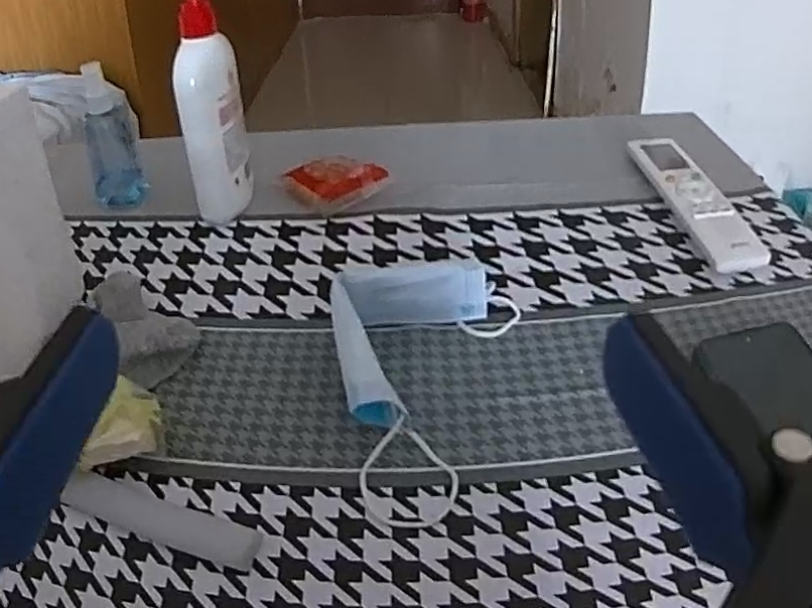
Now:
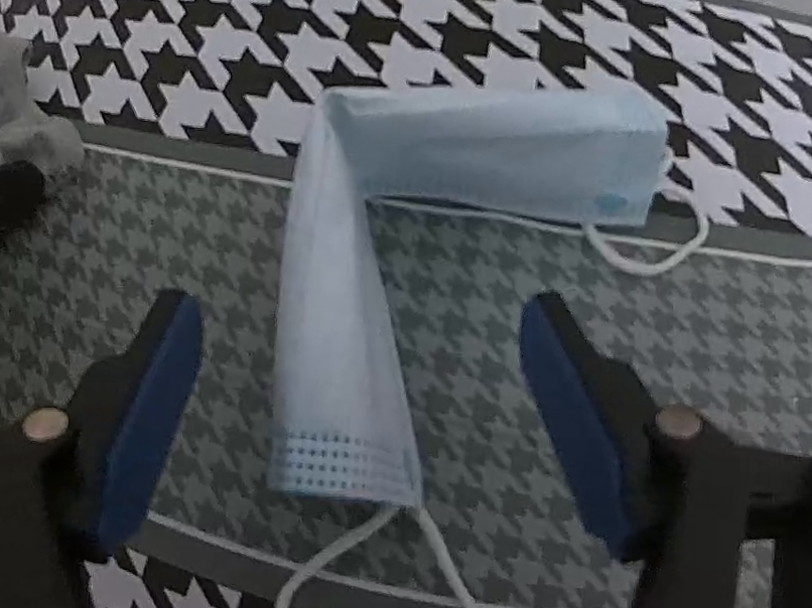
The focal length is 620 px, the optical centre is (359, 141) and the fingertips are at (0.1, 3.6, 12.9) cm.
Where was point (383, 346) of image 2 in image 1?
[383, 376]
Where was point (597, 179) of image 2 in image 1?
[459, 298]
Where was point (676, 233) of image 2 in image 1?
[504, 318]
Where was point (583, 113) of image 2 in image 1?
[444, 270]
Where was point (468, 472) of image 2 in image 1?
[429, 420]
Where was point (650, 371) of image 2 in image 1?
[501, 372]
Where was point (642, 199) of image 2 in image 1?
[481, 306]
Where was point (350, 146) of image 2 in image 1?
[350, 295]
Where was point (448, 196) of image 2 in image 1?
[393, 321]
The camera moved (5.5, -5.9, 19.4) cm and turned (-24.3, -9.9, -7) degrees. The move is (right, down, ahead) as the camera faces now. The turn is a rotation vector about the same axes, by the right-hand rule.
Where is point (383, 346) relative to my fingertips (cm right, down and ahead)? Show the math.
Same point in image 1: (383, 376)
Lens distortion: small
Without the rotation = (383, 376) rotated by (24.3, 9.9, 7) degrees = (476, 112)
Shift in y = 112 - 346 = -234 px
Pixels from centre = 112 - 141 = -29 px
Depth = (focal length * move down - pixels from centre * move ahead) / shift = (620 * (-5.9) - (-29) * 19.4) / (-234) = (-3658 - (-562.6)) / (-234) = -3095.4 / (-234) = 13.2 cm
Right of the camera ≈ 0.5 cm
Down from the camera ≈ 4.6 cm
From the fingertips = (right, down, depth) - fingertips = (0.5, 4.6, 13.2) - (0.1, 3.6, 12.9) = (0.4, 1.0, 0.3) cm
Between the fingers? yes
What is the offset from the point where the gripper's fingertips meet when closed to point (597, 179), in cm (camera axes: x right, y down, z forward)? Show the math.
Same point in image 1: (459, 298)
Lens distortion: small
Without the rotation = (459, 298) rotated by (24.3, 9.9, 7) degrees = (567, 50)
Shift in y = 50 - 179 = -129 px
Pixels from centre = 50 - 141 = -91 px
Depth = (focal length * move down - pixels from centre * move ahead) / shift = (620 * (-5.9) - (-91) * 19.4) / (-129) = (-3658 - (-1765.4)) / (-129) = -1892.6 / (-129) = 14.7 cm
Right of the camera ≈ 6.0 cm
Down from the camera ≈ 1.0 cm
From the fingertips = (right, down, depth) - fingertips = (6.0, 1.0, 14.7) - (0.1, 3.6, 12.9) = (5.9, -2.6, 1.8) cm
Between the fingers? no
